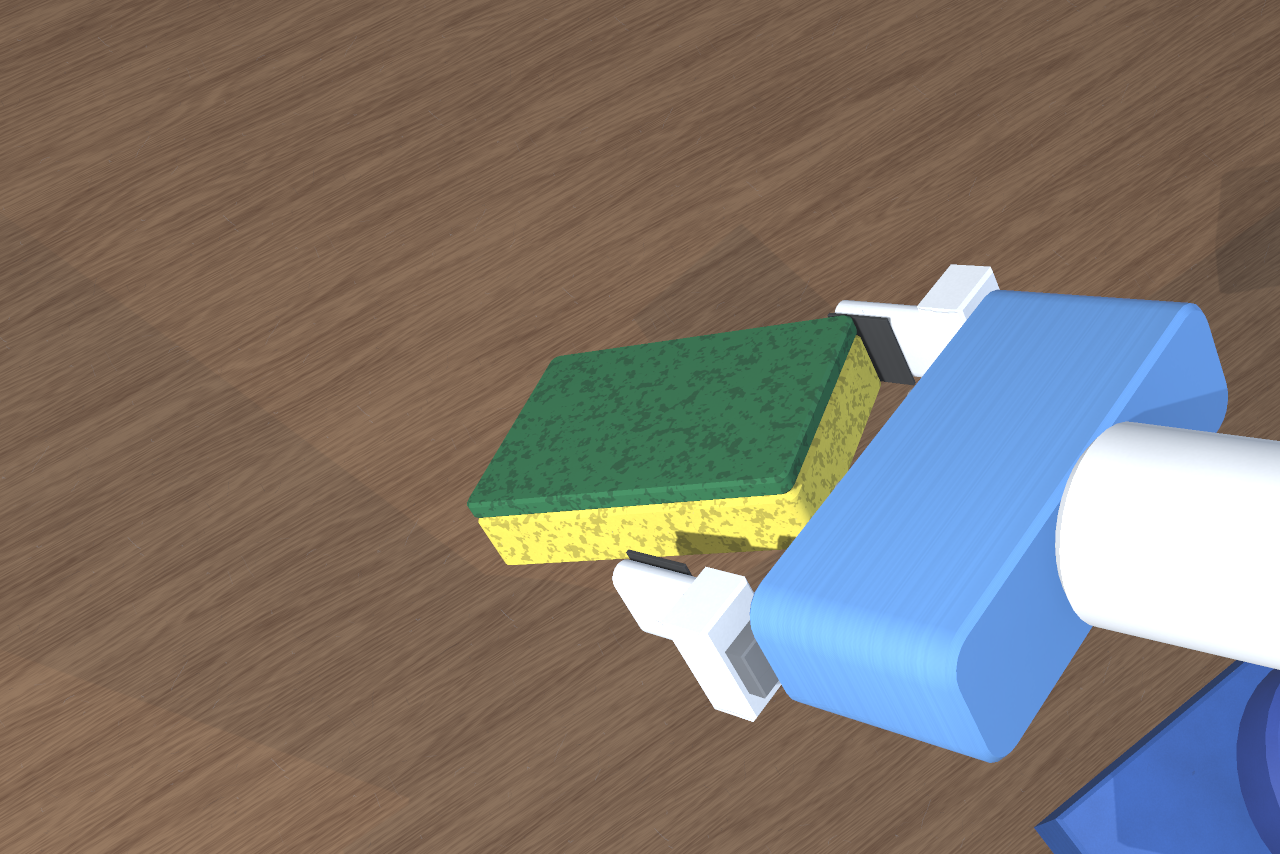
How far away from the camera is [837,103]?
5.986 feet

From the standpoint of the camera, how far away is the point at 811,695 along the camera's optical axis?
1.221 feet

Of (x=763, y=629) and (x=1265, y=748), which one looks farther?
(x=1265, y=748)

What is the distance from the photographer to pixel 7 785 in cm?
139.8

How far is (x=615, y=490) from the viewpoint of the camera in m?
0.433

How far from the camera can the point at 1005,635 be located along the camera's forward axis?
34.0cm

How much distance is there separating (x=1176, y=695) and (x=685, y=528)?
1.320 meters

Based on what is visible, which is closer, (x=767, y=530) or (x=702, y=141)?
(x=767, y=530)

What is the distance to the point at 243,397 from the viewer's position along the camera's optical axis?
1.570 meters

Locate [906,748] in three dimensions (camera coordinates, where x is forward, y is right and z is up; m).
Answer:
(1.547, 0.257, -0.310)

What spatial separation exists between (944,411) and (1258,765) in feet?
1.508

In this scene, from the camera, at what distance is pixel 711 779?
150.4cm

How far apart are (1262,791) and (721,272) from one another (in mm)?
1038

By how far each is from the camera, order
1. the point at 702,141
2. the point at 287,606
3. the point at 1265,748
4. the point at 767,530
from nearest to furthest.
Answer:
the point at 767,530, the point at 1265,748, the point at 287,606, the point at 702,141

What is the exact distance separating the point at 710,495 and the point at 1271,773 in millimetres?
453

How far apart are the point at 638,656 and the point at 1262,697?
825 millimetres

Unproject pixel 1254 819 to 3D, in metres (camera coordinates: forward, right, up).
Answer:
(0.764, 0.293, -0.187)

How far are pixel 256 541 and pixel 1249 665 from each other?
979mm

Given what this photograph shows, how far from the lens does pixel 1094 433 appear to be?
14.09 inches

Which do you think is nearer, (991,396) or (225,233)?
(991,396)

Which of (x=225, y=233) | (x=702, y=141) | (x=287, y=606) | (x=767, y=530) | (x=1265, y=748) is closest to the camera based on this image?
(x=767, y=530)

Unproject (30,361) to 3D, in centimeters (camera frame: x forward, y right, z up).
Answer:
(154.8, -58.8, 6.3)

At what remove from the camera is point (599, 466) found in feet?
1.460
